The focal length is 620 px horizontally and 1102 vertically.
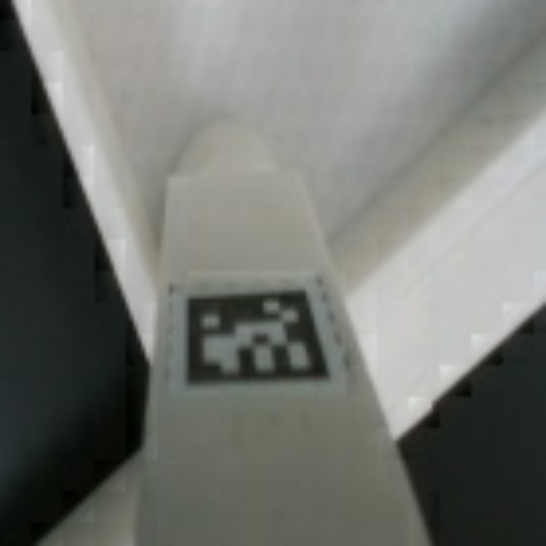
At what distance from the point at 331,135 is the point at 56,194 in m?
0.079

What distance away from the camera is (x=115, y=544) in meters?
0.171

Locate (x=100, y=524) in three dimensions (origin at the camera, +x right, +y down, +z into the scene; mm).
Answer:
(-51, 42, 180)

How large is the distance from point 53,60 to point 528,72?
125mm

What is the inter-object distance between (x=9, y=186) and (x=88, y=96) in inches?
1.51

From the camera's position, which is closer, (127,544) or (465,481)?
(127,544)

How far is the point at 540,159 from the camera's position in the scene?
0.162 meters

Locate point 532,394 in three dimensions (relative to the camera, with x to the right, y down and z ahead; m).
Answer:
(0.084, 0.023, 0.209)

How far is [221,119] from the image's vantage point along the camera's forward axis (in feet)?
0.567

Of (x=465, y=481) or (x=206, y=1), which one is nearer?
(x=206, y=1)

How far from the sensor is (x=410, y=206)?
0.559 ft

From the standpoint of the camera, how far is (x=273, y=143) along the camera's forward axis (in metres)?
0.177

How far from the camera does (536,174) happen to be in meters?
0.164

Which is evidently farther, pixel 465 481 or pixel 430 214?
pixel 465 481

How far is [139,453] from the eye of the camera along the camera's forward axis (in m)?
0.189

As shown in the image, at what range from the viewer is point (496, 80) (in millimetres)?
183

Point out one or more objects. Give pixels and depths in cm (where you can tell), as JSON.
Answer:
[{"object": "slab", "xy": [371, 53], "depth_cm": 17.7}, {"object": "post", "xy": [261, 406]}]

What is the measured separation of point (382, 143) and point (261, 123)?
35mm
